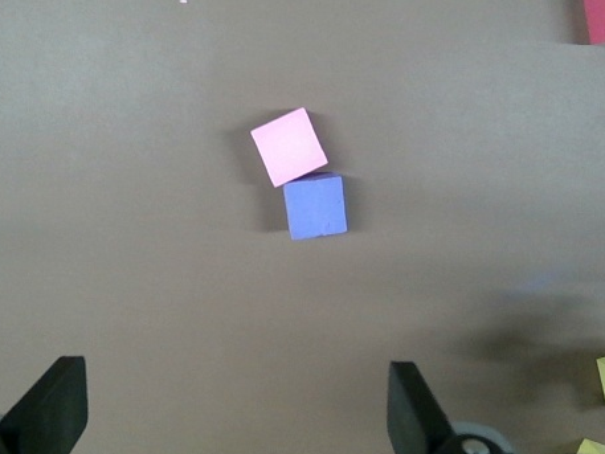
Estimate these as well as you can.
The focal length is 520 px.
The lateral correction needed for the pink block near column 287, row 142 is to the right.
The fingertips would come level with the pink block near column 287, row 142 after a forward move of 36 cm.
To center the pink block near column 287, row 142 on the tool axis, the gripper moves 3 cm right and 8 cm up.
